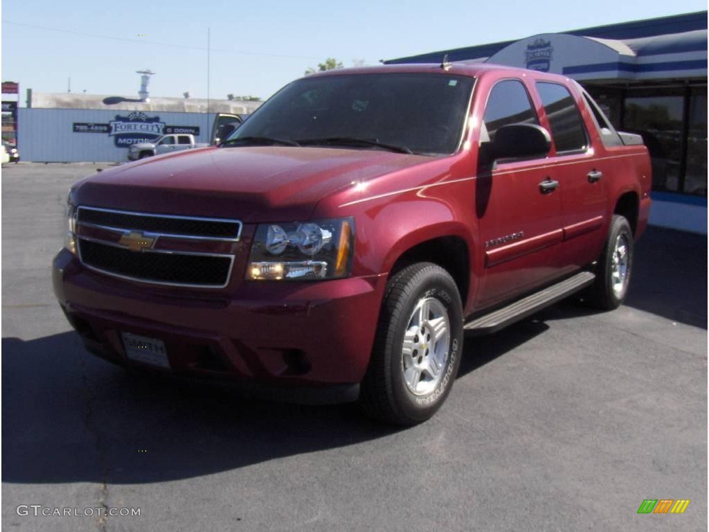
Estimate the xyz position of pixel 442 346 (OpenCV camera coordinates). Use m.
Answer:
(0.47, 0.44, 4.29)

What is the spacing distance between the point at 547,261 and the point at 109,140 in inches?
1725

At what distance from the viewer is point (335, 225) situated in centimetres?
355

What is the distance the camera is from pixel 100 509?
3.22 m

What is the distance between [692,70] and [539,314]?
684cm

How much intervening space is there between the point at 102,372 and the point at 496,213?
8.45 feet

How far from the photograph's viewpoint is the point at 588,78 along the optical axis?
12906mm

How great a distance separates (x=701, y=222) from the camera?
1258cm

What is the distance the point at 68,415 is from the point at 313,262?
1693 mm

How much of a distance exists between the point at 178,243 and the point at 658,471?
2.50 metres

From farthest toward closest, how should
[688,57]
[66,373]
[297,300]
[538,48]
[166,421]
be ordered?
[538,48]
[688,57]
[66,373]
[166,421]
[297,300]

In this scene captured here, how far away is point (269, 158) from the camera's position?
4.27 metres

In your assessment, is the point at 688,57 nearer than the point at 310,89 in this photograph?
No

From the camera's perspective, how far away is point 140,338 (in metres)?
3.77

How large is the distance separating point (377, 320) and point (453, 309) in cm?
69

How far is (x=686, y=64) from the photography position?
11773 mm

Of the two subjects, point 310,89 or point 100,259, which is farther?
point 310,89

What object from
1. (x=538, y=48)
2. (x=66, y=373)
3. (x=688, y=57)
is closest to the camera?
(x=66, y=373)

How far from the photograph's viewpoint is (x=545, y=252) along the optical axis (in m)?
5.37

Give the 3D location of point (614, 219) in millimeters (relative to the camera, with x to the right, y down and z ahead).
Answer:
(2158, -388, 6594)

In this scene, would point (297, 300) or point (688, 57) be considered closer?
point (297, 300)

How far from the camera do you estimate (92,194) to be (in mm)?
4082

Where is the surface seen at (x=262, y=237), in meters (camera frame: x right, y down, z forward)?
(-0.41, -0.13, 3.53)
